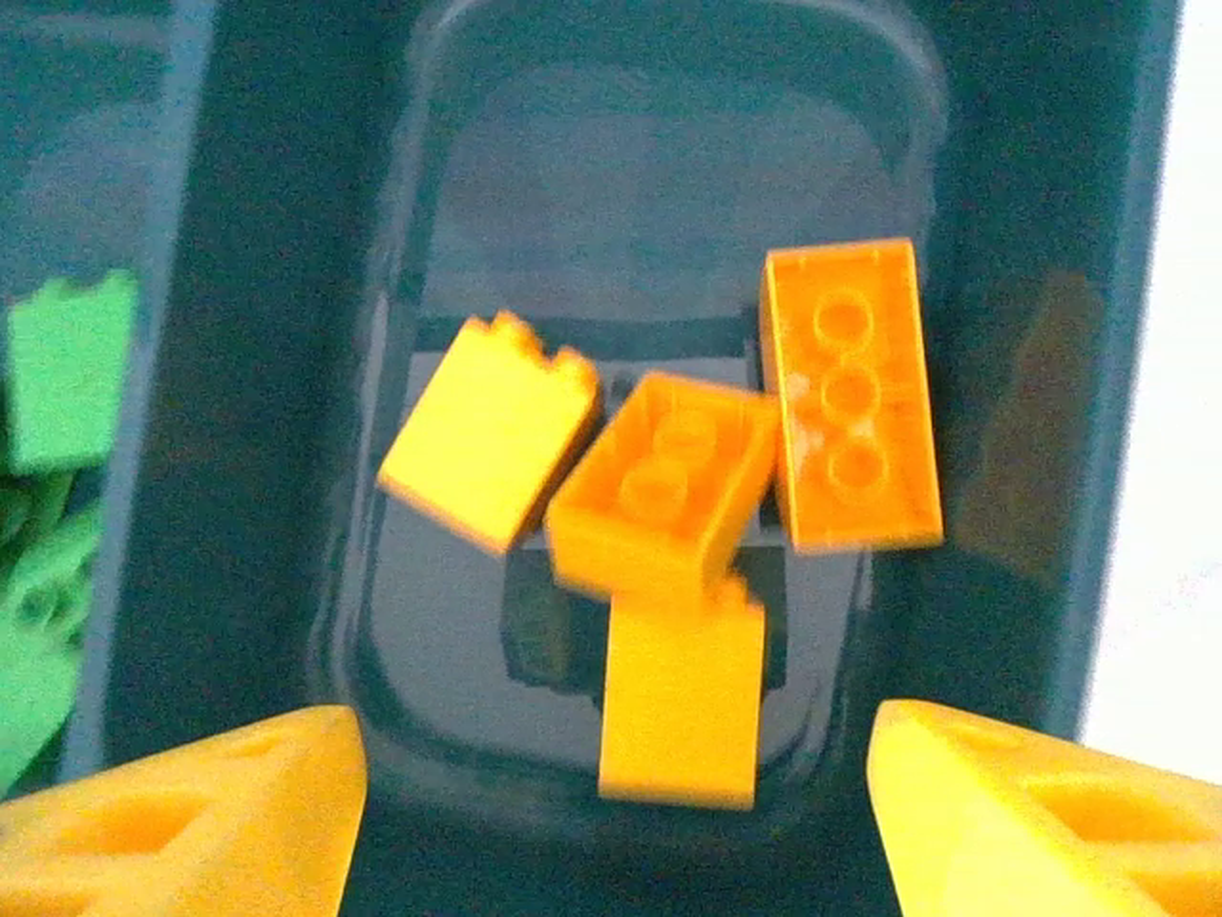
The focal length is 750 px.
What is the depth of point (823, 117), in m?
0.19
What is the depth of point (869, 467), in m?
0.16
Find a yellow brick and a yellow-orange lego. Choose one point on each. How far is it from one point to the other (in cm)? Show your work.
Yellow brick: pixel (684, 663), depth ≈ 15.3 cm
Yellow-orange lego: pixel (842, 348), depth ≈ 16.2 cm
Gap across the image ≈ 7.5 cm
Depth gap = 16.2 − 15.3 = 0.9 cm
Straight-line distance = √(gap across the image² + depth gap²) = √(7.5² + 0.9²) = 7.6 cm
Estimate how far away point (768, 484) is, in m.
0.18
